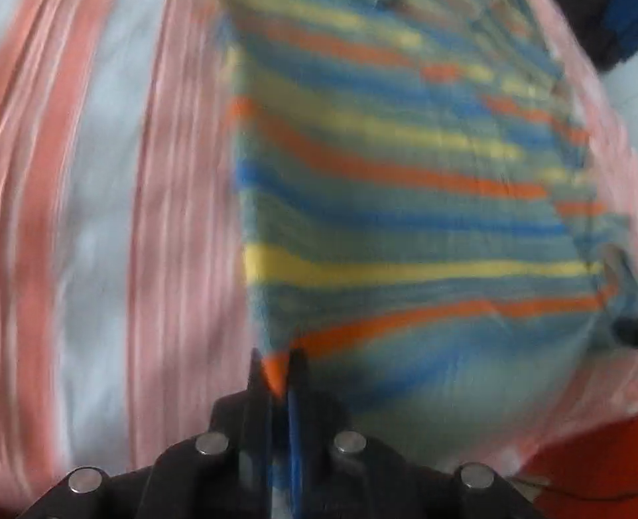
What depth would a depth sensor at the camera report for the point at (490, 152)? approximately 0.266 metres
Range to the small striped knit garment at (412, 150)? approximately 0.229 metres
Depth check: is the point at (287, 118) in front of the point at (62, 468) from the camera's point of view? no
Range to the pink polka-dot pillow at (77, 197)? not visible
